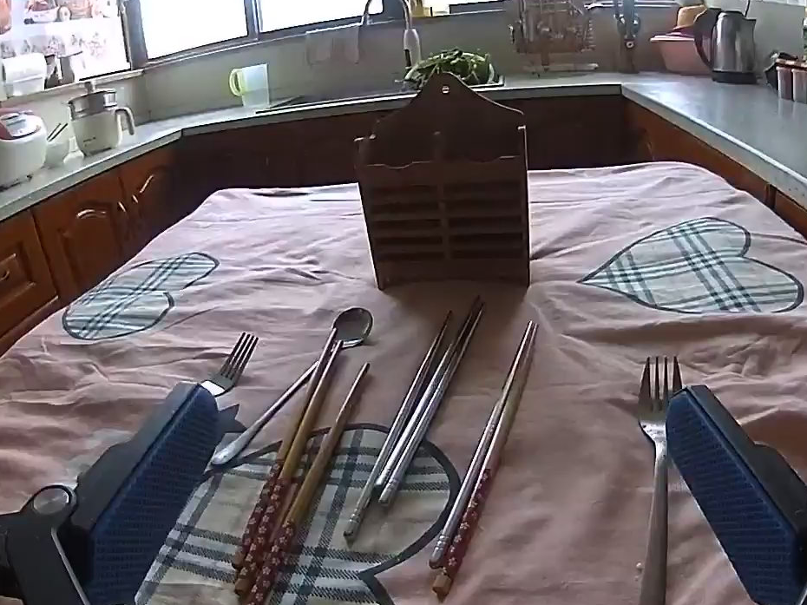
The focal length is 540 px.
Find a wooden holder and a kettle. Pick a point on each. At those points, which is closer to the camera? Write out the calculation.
Wooden holder: pixel (441, 170), depth ≈ 44.3 cm
Kettle: pixel (725, 44), depth ≈ 136.3 cm
Depths: 44.3 < 136.3
Closer: wooden holder
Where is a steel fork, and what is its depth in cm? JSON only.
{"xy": [653, 397], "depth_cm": 29.2}
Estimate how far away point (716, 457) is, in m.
0.082
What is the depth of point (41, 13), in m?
1.594
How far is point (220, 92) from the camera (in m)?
2.148
